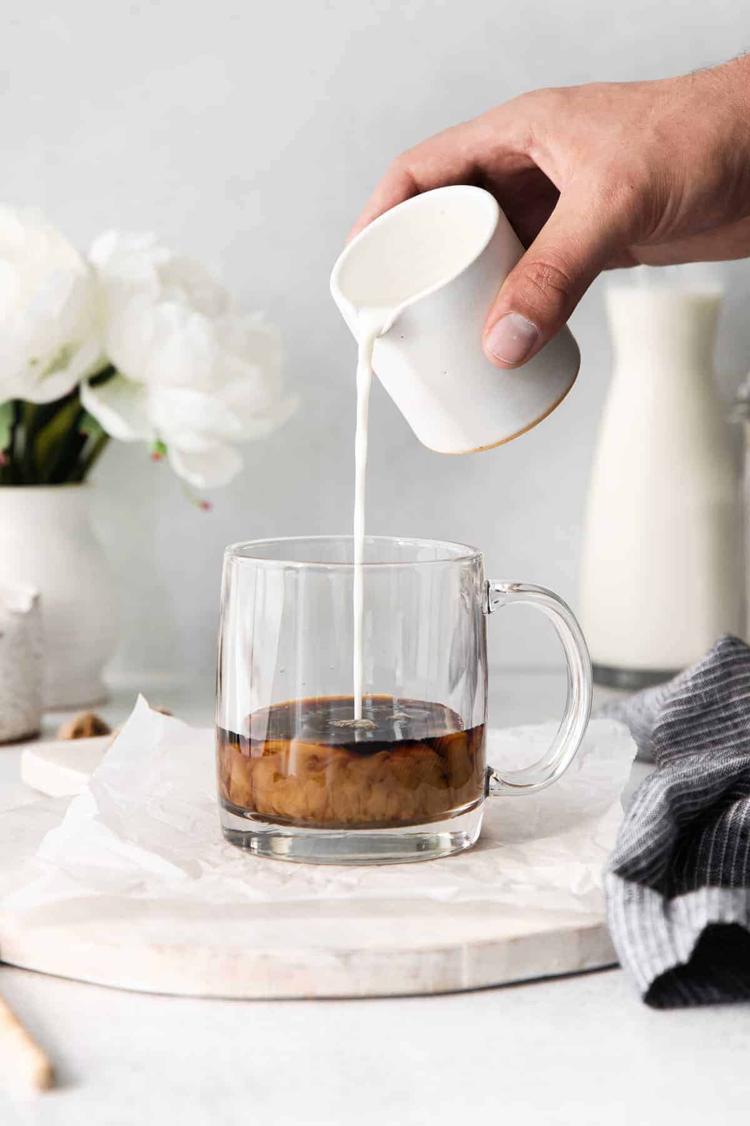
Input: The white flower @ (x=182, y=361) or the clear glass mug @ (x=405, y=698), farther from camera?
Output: the white flower
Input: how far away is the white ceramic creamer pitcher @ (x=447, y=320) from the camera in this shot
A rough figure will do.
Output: 62 cm
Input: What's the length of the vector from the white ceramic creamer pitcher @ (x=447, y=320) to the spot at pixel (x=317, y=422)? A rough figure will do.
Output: 36 cm
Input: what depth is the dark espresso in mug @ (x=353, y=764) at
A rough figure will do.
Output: 59 cm
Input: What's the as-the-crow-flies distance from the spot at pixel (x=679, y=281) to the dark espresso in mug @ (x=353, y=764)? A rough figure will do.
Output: 40 cm
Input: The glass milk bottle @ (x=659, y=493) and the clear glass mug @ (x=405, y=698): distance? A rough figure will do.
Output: 32 cm
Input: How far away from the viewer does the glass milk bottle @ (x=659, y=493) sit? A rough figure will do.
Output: 90 cm
